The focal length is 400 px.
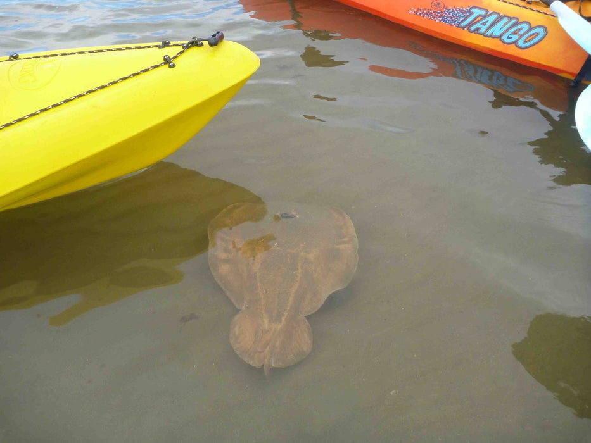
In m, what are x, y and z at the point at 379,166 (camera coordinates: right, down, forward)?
(0.76, -0.50, 3.58)

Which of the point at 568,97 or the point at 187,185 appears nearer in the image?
the point at 187,185

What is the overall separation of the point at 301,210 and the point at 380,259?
661 mm

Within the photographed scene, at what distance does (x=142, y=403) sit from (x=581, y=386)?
7.80 ft

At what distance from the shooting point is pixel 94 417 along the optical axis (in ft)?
6.85

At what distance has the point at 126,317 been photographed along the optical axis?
2.54 m

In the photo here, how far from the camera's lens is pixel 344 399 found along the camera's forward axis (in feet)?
7.00

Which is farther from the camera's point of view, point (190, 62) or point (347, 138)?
point (347, 138)

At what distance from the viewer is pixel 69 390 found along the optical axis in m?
2.20

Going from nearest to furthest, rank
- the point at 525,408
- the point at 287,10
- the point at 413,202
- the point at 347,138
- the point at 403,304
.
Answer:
the point at 525,408, the point at 403,304, the point at 413,202, the point at 347,138, the point at 287,10

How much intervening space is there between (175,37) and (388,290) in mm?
5022

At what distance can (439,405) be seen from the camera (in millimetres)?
2098

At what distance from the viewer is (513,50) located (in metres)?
4.92

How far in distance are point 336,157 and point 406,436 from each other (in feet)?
7.91

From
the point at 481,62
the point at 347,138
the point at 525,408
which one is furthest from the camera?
the point at 481,62

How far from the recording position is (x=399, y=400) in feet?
6.95

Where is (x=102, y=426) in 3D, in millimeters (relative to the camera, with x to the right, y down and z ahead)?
(-1000, 1068, 2055)

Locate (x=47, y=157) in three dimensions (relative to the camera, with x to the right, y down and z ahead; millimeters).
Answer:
(-1625, -417, 2588)

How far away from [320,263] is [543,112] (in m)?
3.33

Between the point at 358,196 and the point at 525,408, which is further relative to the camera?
the point at 358,196

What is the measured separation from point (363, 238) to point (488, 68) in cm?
354

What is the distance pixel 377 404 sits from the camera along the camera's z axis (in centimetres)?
210

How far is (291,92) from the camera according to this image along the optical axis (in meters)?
4.62
